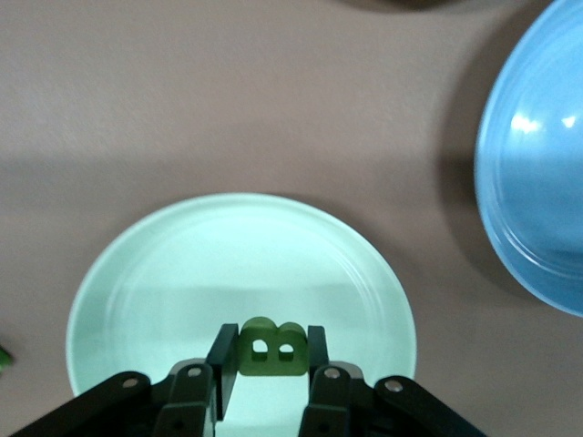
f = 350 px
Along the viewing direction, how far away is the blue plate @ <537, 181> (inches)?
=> It's roughly 7.9 inches from the lens.
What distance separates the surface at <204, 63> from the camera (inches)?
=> Depth: 7.6 inches.
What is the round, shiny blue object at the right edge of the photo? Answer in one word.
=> Plate
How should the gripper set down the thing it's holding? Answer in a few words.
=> Lower it gently, then release.
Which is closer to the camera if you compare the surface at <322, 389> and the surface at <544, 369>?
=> The surface at <322, 389> is in front.
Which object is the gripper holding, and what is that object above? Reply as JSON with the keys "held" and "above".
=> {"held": "green piece with two holes", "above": "pale mint plate"}
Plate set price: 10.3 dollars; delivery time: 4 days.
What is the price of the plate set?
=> The plate set costs 10.3 dollars.
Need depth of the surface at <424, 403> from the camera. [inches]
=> Close to 4.0 inches.
